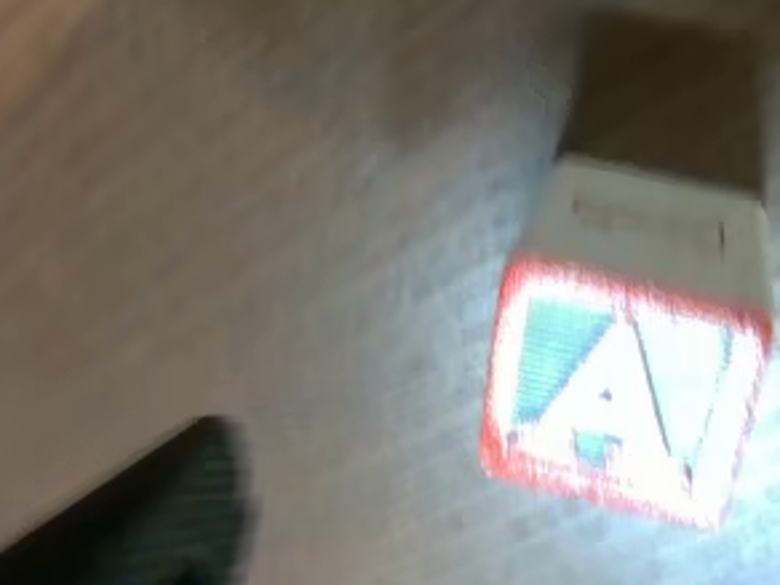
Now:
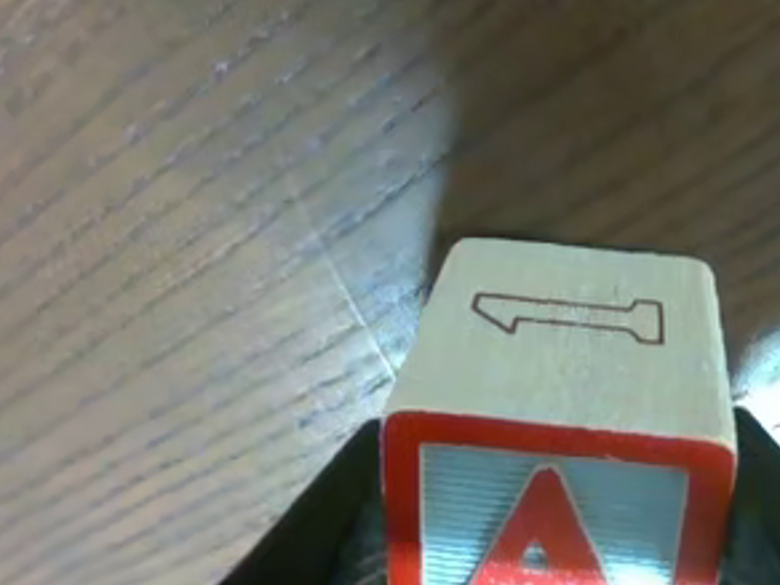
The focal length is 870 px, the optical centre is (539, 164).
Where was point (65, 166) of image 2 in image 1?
[174, 98]
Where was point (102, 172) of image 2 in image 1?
[205, 103]
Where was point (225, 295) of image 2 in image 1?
[300, 209]
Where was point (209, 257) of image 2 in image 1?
[289, 177]
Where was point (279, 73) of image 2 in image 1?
[355, 20]
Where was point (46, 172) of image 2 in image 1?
[158, 103]
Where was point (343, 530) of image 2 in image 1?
on the gripper
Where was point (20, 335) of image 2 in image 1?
[124, 245]
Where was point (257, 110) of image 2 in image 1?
[336, 51]
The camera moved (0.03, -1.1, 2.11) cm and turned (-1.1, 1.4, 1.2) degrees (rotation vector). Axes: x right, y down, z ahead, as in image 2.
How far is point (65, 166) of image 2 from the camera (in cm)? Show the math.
Same point in image 1: (174, 98)
Lens distortion: small
Corrected for the turn = (174, 98) rotated by (1.1, -1.4, -1.2) degrees = (147, 88)
Disparity in x = 147 − 65 = 82 px
Pixels from centre = 147 − 539 = -392 px
Depth = (focal length × move right − pixels from centre × move ahead) / disparity = (870 × 0.03 − (-392) × 2.11) / 82 = (26.1 − (-827.12)) / 82 = 853.22 / 82 = 10.4 cm
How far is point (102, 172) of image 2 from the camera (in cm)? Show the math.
Same point in image 1: (205, 103)
Lens distortion: small
Corrected for the turn = (205, 103) rotated by (1.1, -1.4, -1.2) degrees = (178, 93)
Disparity in y = 93 − 172 = -79 px
Pixels from centre = 93 − 164 = -71 px
Depth = (focal length × move down − pixels from centre × move ahead) / disparity = (870 × (-1.1) − (-71) × 2.11) / (-79) = (-957 − (-149.81)) / (-79) = -807.19 / (-79) = 10.2 cm
